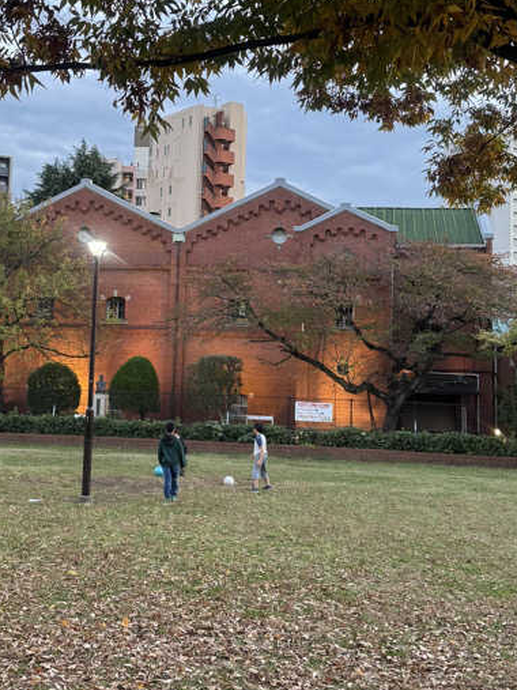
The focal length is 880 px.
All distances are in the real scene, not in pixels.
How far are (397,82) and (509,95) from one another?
169cm

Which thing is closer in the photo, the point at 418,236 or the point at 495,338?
the point at 495,338

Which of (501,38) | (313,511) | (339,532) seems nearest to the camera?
(501,38)

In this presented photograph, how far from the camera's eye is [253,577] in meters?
9.90

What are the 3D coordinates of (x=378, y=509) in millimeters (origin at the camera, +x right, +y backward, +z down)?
(2242, -17159, 3067)

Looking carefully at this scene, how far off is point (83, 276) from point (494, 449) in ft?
56.8

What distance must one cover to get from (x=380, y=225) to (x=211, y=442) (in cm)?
1283

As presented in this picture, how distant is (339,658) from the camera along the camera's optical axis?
7081 millimetres

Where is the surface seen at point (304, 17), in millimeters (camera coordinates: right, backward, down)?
(210, -3919, -1505)

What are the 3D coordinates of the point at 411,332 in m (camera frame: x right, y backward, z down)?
(5.78, -33.98, -0.53)

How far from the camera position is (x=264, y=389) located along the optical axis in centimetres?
3998

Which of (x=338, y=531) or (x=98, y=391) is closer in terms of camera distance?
(x=338, y=531)

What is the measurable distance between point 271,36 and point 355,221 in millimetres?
35083

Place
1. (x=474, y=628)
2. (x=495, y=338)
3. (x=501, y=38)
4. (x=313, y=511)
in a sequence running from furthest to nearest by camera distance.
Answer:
(x=495, y=338), (x=313, y=511), (x=474, y=628), (x=501, y=38)

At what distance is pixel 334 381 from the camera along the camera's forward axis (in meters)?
37.7

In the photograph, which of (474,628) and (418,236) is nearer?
(474,628)

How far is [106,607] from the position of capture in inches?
322

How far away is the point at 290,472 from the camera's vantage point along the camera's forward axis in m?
24.8

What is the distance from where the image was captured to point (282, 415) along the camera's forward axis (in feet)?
131

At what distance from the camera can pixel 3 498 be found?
51.8ft

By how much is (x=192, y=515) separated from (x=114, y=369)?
2721cm

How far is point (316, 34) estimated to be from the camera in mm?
3931

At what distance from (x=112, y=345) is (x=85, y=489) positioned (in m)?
26.4
